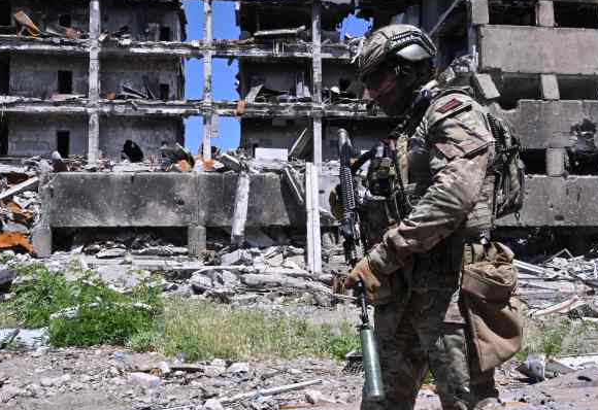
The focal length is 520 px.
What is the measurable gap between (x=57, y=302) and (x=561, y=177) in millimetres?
14238

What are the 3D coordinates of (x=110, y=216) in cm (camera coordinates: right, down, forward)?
(-476, 33, 1338)

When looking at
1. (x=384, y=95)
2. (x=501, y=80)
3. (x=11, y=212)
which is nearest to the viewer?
(x=384, y=95)

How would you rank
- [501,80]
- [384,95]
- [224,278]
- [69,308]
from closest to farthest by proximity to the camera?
[384,95]
[69,308]
[224,278]
[501,80]

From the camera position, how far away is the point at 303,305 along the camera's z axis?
29.3ft

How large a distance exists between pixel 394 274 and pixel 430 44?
968 millimetres

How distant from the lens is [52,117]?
24.1 m

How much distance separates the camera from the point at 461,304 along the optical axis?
183 centimetres

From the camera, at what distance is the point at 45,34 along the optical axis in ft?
77.7

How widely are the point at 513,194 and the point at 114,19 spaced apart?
2664 centimetres

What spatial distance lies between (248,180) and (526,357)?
9.55 meters

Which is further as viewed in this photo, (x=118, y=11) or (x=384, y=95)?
(x=118, y=11)

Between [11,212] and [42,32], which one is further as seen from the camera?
[42,32]

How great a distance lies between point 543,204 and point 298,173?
7.50 m

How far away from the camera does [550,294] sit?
31.4 ft

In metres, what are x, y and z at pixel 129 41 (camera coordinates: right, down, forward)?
(-7.38, -7.07, 23.65)

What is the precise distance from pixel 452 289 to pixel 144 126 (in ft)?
78.4

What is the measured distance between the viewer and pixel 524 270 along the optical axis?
1246 cm

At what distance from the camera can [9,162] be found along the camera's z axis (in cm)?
2184

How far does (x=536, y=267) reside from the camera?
12697 mm

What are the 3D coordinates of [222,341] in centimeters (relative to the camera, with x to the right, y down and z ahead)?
(-78, 140, 523)

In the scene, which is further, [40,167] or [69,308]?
[40,167]

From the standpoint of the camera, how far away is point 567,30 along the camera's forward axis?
17.2 metres
